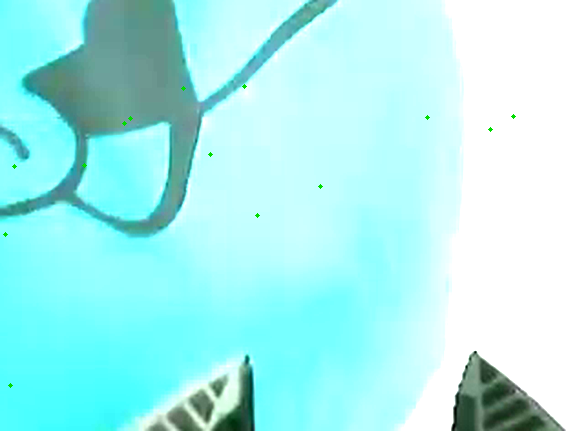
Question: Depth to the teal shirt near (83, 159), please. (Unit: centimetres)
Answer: approximately 13.5 cm

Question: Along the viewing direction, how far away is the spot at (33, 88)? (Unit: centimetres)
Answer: approximately 13.4 cm

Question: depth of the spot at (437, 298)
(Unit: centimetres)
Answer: approximately 15.8 cm

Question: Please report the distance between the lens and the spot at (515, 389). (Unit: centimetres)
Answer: approximately 11.8 cm

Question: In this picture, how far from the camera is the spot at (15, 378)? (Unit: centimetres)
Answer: approximately 13.5 cm

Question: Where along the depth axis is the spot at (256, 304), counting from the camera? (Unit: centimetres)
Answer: approximately 14.4 cm

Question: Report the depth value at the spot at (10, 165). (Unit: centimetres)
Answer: approximately 13.4 cm

